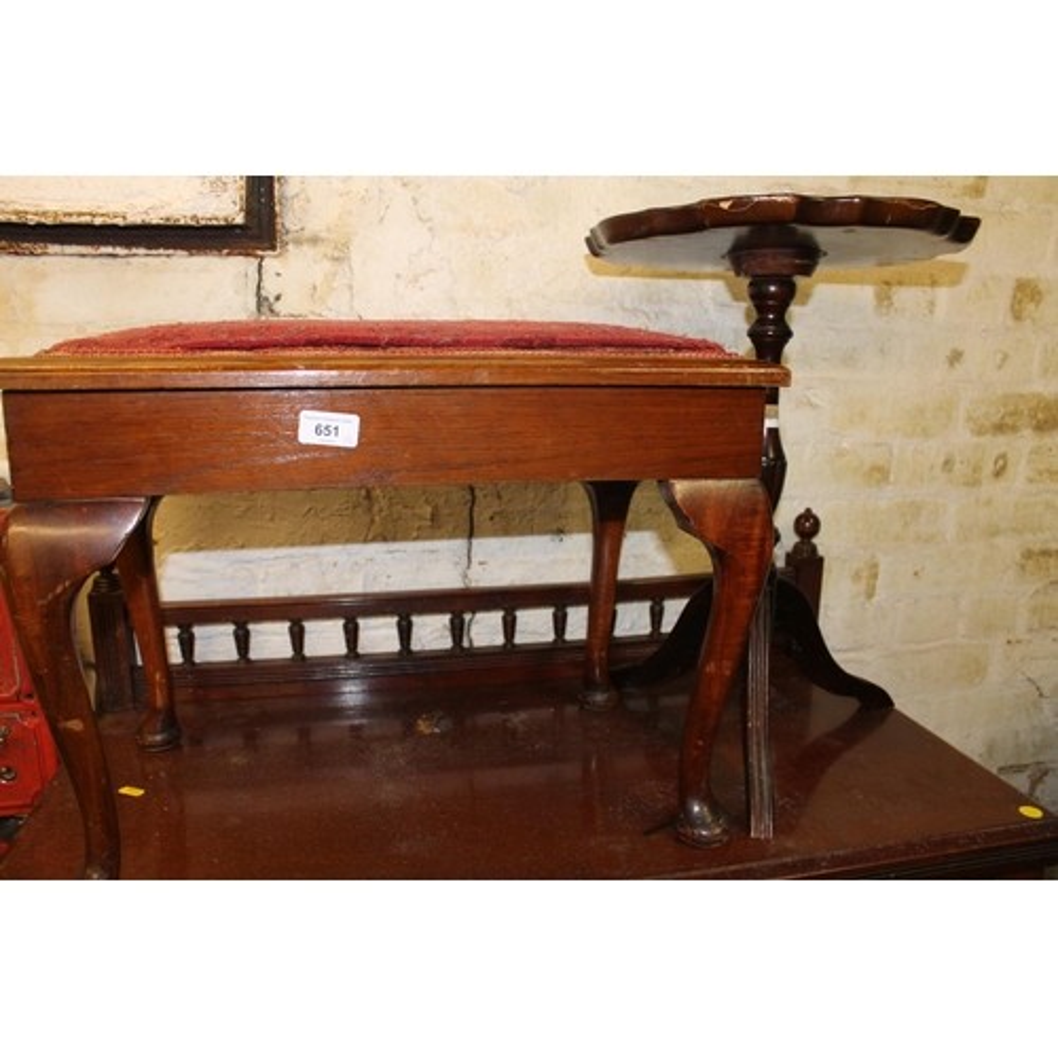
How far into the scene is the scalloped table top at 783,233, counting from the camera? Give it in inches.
36.8
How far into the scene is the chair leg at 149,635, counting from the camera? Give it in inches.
43.7
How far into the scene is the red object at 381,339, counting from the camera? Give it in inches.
33.5
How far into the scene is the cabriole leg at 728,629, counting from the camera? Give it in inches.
36.1
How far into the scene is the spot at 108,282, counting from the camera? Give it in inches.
45.2
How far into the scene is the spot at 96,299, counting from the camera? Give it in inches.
45.1
